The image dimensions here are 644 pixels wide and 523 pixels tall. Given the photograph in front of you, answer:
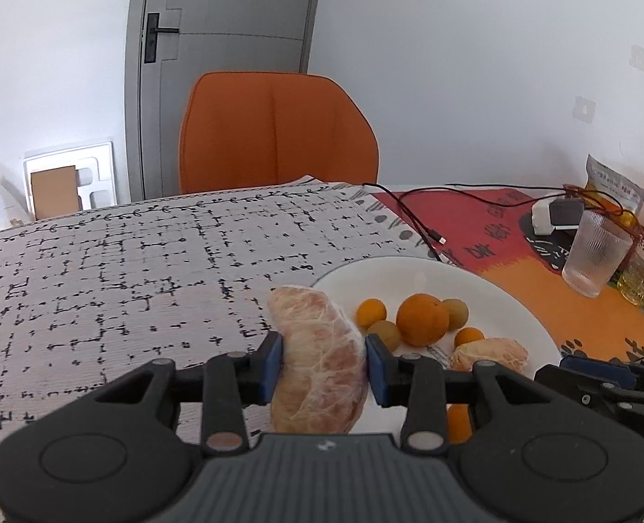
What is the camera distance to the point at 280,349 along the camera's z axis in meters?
0.127

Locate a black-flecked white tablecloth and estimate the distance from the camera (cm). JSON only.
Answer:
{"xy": [98, 275], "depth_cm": 27.0}

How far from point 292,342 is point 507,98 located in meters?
0.875

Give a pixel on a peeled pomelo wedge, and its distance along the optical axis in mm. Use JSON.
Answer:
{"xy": [317, 357], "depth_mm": 124}

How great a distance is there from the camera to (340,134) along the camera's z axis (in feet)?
2.514

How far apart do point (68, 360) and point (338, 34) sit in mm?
1528

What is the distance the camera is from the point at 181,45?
119.1 cm

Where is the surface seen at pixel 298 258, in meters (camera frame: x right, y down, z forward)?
(-0.023, -0.003, 0.340)

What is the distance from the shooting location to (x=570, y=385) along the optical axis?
137 mm

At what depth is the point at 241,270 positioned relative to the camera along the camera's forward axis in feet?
1.013

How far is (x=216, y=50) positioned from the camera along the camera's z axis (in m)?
1.281

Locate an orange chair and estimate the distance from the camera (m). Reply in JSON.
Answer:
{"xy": [278, 132], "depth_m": 0.726}

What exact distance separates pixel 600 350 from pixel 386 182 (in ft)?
3.281

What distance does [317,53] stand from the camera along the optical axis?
1.422 m

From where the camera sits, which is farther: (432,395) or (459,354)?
(459,354)

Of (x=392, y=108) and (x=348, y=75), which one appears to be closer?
(x=392, y=108)

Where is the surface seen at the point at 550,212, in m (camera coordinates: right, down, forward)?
(0.389, -0.084, 0.487)

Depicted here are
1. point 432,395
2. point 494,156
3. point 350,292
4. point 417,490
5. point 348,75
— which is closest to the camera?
point 417,490

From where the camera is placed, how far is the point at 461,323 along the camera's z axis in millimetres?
260

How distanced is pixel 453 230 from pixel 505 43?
2.028 ft
